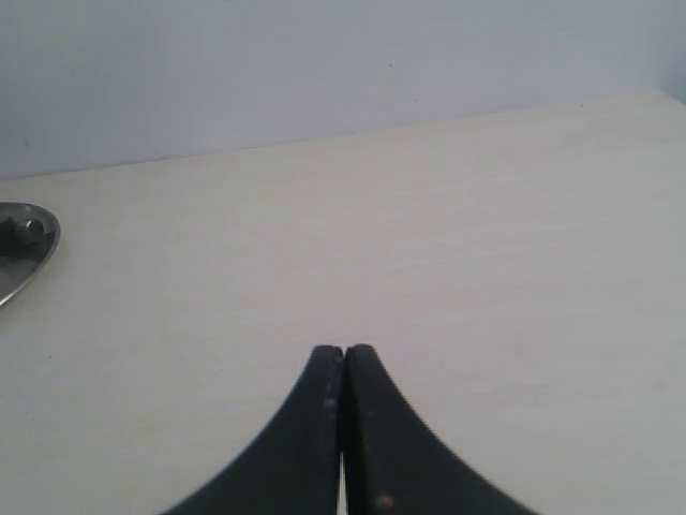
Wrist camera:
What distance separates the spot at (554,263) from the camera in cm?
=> The camera is 44.0 cm from the spot at (554,263).
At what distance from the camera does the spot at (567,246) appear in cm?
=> Somewhere near 45.7 cm.
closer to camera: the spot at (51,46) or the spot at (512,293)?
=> The spot at (512,293) is in front.
